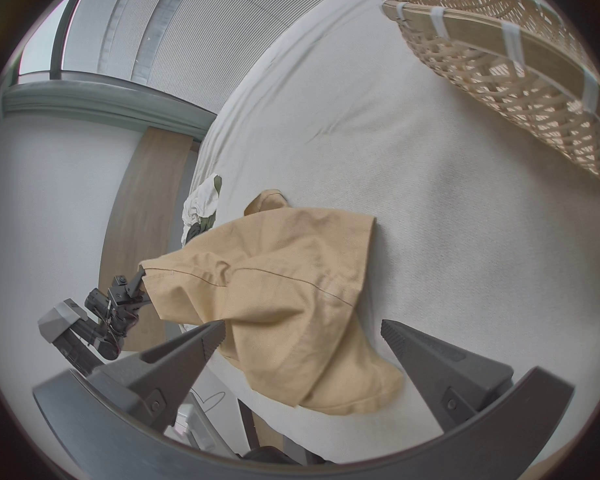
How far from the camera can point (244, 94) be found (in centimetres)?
53.9

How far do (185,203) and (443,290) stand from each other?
0.779m

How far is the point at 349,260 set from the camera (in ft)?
0.396

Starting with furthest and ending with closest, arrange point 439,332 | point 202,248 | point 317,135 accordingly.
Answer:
point 202,248 → point 317,135 → point 439,332

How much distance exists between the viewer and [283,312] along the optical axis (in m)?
0.107

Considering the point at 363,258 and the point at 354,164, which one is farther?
the point at 354,164

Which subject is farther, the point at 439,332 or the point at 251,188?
the point at 251,188

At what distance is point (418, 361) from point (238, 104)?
34.24 inches

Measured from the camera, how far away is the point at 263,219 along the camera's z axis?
0.646 feet

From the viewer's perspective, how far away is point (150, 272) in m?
0.200

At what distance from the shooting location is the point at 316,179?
0.199 m

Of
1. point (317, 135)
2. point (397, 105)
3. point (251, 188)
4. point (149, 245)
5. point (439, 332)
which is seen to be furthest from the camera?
point (149, 245)

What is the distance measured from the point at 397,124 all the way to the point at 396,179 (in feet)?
0.189

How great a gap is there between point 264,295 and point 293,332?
3.3cm

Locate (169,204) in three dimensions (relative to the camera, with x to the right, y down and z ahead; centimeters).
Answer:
(-83.7, -22.2, 91.3)

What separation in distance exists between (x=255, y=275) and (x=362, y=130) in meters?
0.180

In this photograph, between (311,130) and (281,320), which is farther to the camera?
(311,130)

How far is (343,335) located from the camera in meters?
0.107

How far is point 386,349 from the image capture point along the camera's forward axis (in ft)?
0.378

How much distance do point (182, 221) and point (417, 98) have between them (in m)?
1.267

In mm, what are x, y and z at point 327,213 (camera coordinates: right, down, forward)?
(25, -24, 151)

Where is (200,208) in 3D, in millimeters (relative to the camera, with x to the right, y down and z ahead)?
(-347, -110, 535)

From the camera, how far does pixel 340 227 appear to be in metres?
0.137
